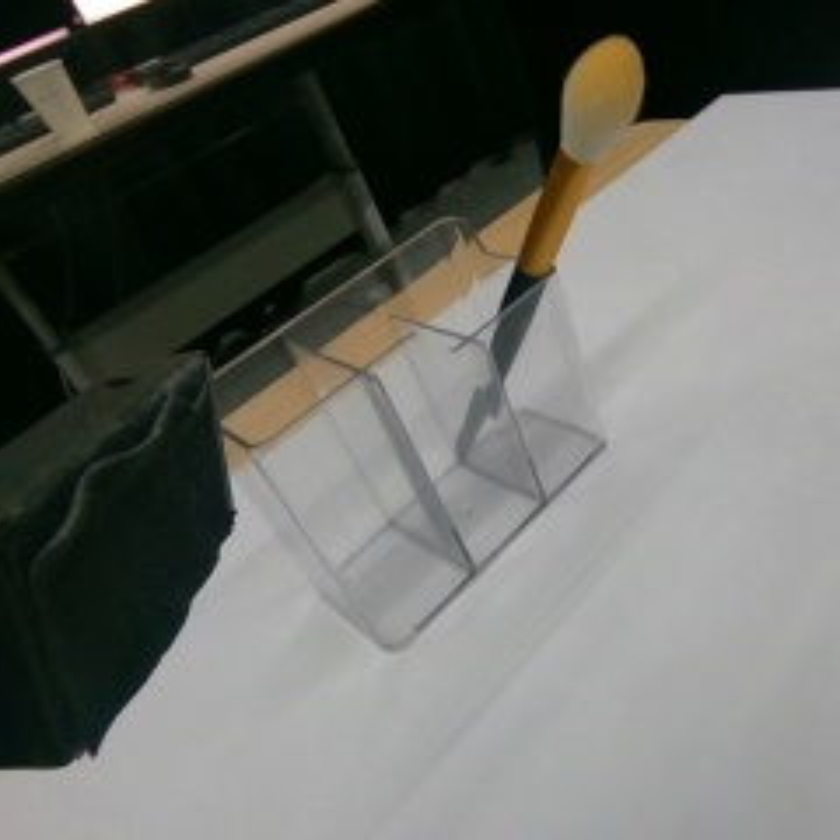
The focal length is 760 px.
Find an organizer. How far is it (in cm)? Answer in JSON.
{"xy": [407, 449], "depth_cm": 25.2}
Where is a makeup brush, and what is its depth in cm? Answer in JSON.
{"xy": [607, 78], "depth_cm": 22.0}
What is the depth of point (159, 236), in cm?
169.4
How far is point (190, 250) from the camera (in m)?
1.751
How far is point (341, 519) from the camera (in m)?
0.244
